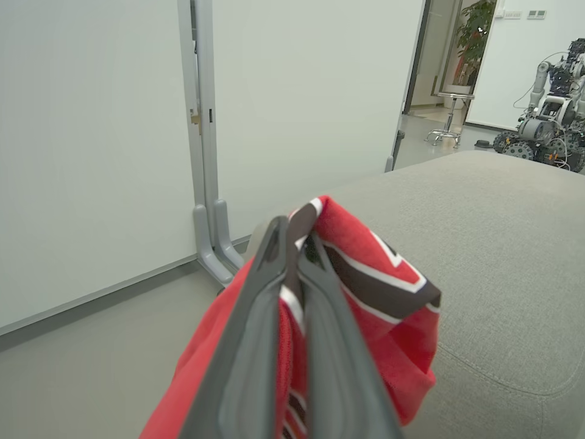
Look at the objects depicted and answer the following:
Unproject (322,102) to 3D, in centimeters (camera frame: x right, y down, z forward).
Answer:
(10.4, -39.9, 100.9)

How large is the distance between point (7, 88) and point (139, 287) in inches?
22.54

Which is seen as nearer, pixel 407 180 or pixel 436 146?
pixel 407 180

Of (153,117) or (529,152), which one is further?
(529,152)

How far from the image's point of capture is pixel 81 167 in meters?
0.605

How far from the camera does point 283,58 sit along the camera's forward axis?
0.837 m

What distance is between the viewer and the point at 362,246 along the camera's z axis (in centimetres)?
9.2

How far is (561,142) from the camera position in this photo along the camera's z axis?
2233mm

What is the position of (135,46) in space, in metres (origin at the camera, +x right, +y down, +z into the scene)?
(-0.326, -0.361, 0.586)

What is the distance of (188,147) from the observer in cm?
75.3

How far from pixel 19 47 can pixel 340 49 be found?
0.850 m

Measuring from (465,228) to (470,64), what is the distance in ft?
16.114

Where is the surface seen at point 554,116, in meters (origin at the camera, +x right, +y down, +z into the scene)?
(2.015, -0.794, 2.254)

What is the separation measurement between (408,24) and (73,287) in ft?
4.757

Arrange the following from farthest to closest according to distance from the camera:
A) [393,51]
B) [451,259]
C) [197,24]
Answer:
[393,51] > [197,24] > [451,259]

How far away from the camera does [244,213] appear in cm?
96.3

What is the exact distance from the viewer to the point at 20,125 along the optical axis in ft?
1.663

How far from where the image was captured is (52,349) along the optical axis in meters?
0.654

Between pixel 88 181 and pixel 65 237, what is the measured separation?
0.137m

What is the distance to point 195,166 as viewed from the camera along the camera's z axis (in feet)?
2.585

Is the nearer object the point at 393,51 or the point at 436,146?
the point at 393,51

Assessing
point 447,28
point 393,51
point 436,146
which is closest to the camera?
point 393,51

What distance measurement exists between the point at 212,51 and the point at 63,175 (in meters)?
0.438
